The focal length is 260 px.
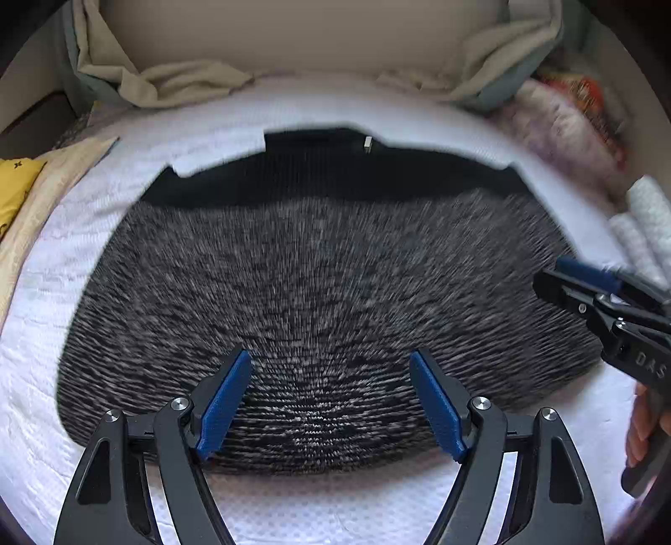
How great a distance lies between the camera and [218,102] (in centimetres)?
43.2

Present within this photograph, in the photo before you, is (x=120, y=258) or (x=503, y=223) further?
(x=503, y=223)

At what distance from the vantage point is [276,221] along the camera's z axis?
21.3cm

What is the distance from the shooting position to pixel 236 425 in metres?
0.135

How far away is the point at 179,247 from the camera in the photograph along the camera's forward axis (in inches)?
8.14

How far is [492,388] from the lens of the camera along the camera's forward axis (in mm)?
157

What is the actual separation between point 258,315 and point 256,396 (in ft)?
0.197

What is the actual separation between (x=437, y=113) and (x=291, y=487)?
2.279 feet

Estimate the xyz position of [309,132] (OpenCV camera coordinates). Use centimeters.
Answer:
(-2.3, -18.7, 27.7)

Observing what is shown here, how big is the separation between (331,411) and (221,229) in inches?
6.79

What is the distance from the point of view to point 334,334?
0.580ft

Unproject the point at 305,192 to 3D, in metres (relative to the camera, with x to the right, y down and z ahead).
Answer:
(-0.021, -0.088, 0.233)

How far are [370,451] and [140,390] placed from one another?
0.163 meters

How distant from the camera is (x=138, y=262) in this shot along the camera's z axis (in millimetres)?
189

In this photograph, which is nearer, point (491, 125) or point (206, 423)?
point (206, 423)

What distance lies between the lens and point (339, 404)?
0.157 m

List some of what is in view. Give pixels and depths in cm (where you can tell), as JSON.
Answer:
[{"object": "yellow patterned pillow", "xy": [13, 189]}, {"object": "small label", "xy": [368, 144]}, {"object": "large knit sweater", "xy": [315, 273], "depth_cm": 18.9}, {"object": "white bed sheet", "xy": [201, 138], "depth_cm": 34.2}]
